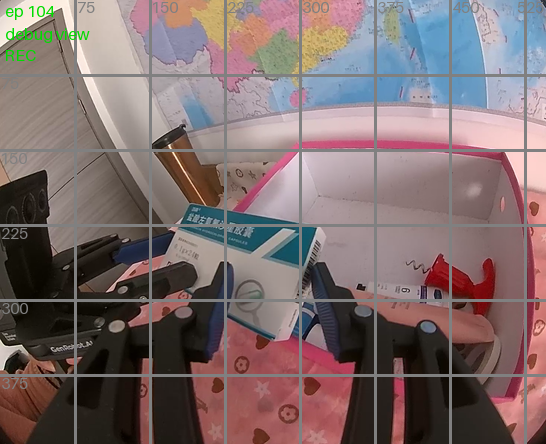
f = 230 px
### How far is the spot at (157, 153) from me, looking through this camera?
Approximately 40.7 cm

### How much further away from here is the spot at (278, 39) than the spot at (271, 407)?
Approximately 8.2 cm

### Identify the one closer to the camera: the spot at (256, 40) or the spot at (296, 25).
The spot at (296, 25)

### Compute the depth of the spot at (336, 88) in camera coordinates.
Approximately 26.7 cm

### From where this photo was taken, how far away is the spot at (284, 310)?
Approximately 11.0 cm

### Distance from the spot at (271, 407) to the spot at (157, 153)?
Approximately 46.1 cm

